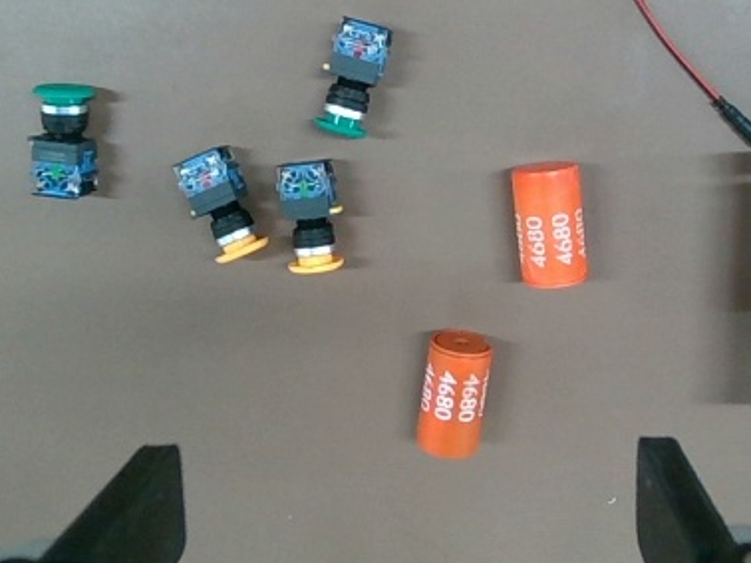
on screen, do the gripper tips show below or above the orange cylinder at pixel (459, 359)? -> The gripper tips appear below the orange cylinder at pixel (459, 359) in the photo.
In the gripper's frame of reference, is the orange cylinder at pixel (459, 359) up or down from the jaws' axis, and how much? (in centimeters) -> Go 10.1 cm down.
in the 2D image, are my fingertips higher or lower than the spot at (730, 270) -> The fingertips are lower in the 2D image.
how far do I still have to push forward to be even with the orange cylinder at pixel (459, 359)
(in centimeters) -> Looks like 35.7 cm.
